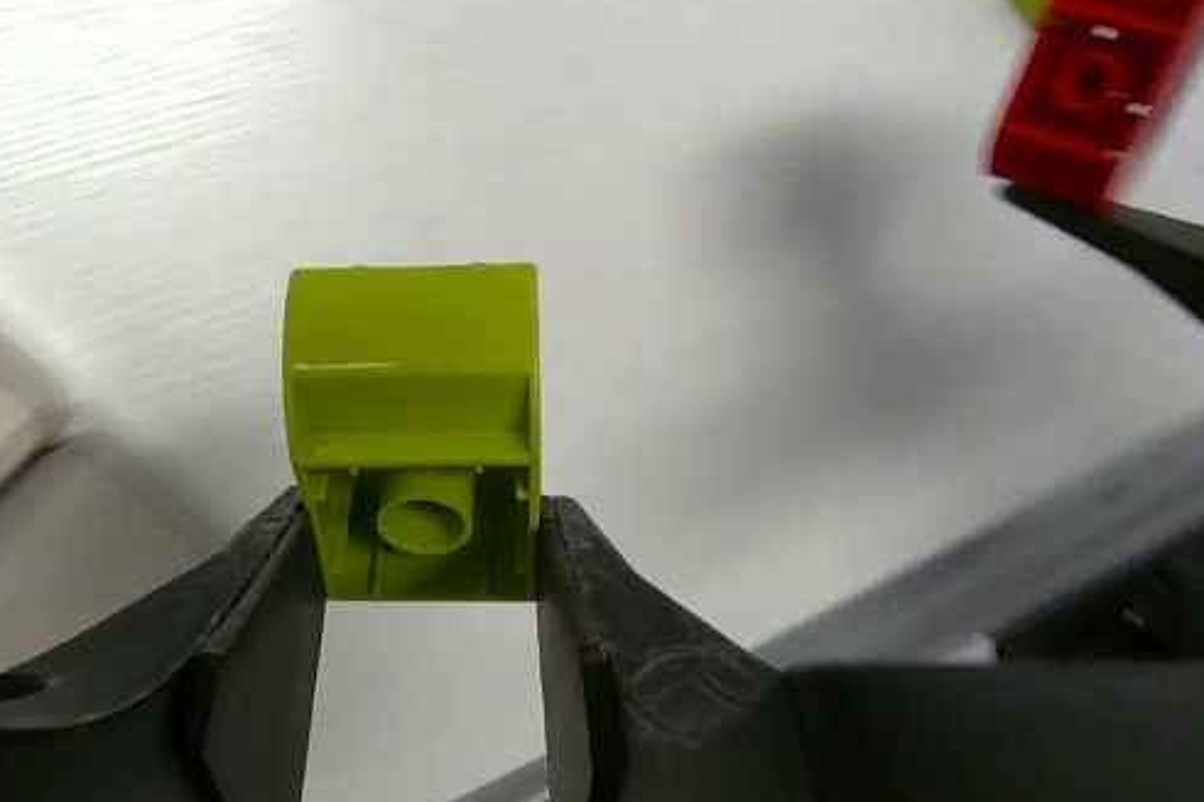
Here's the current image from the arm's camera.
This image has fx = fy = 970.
The lime-green lego — how wide is it in reality? Use mm.
32
What distance separates the lime-green lego from the camera? Use mm.
123
